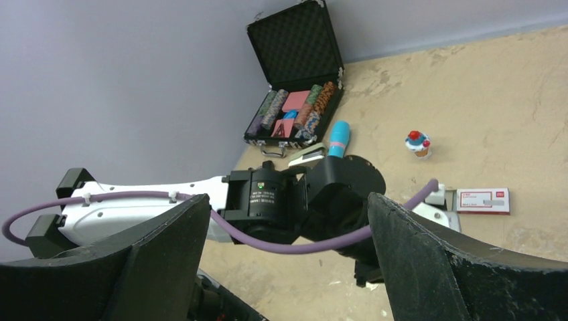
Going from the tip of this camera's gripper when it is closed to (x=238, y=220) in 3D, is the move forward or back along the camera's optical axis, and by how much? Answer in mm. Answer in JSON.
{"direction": "forward", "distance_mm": 146}

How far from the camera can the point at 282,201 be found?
316 millimetres

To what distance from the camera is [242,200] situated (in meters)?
0.31

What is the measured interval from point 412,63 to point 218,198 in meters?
0.61

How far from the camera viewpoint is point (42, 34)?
1.980ft

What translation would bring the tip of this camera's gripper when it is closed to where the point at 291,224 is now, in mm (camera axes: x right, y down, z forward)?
(4, 38, 165)

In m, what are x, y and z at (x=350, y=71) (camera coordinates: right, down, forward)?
(0.177, -0.270, 0.839)

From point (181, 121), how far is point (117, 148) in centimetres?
18.2

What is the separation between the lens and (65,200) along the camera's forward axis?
313 mm

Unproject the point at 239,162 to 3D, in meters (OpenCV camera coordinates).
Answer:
(-0.161, -0.006, 0.936)

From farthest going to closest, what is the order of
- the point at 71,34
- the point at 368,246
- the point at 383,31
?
the point at 383,31, the point at 71,34, the point at 368,246

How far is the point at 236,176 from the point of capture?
330mm

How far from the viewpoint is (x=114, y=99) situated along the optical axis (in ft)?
2.33

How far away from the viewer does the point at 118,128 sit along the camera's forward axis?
2.375 feet

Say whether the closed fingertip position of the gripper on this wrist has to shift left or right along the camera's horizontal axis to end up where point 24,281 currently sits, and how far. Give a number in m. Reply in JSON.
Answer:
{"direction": "left", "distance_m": 0.041}

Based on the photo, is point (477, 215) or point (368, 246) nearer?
point (368, 246)

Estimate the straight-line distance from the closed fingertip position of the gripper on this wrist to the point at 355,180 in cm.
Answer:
15.4

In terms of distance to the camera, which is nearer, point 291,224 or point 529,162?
point 291,224

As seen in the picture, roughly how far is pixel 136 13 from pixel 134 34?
0.06 m

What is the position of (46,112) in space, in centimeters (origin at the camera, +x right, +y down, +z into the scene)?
(-52.6, -11.2, 62.1)

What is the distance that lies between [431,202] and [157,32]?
0.78 metres

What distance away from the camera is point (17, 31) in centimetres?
57.7

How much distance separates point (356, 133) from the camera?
69.3 cm

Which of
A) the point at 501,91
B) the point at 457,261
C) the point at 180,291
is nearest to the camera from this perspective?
the point at 457,261

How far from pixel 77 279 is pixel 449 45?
795 mm

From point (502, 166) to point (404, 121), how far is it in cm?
21.3

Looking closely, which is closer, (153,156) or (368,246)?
(368,246)
